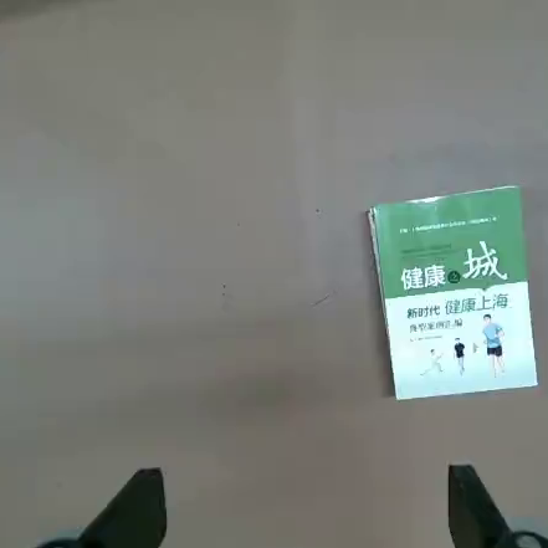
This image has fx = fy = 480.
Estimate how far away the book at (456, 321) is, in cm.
58.5
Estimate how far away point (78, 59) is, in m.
0.603
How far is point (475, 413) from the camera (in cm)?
63.4
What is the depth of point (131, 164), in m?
0.615
